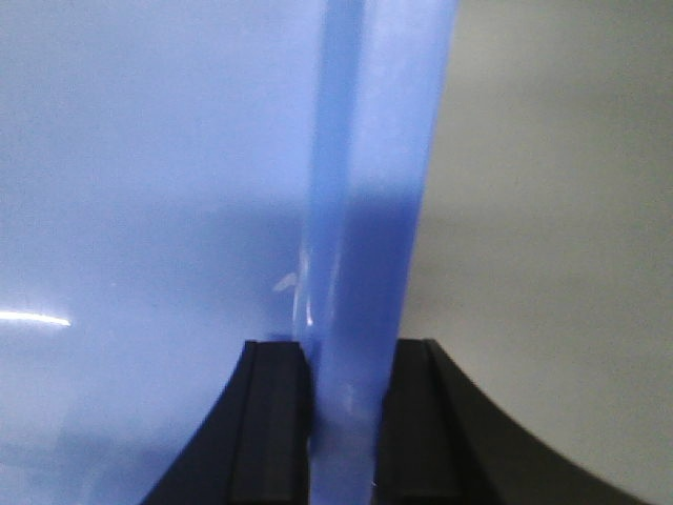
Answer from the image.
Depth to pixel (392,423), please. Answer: Its depth is about 8.4 cm.
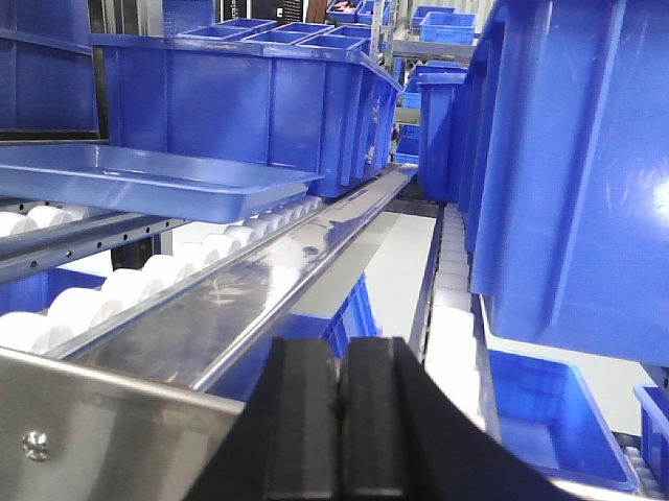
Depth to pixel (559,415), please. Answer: Its depth is about 99.4 cm.
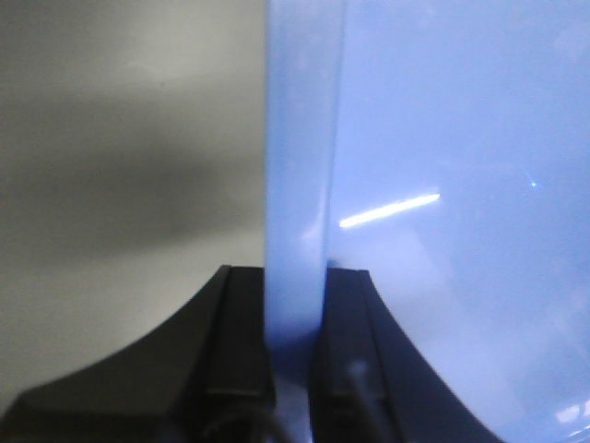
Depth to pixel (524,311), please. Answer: Its depth is about 20.2 cm.
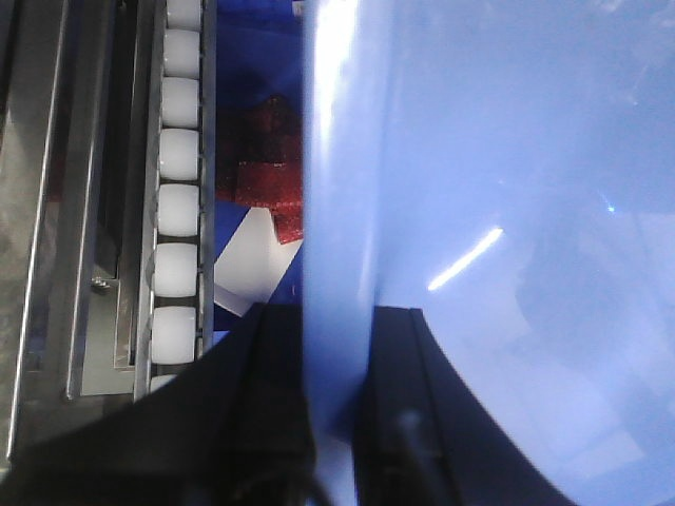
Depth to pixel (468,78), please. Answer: Its depth is about 16.0 cm.
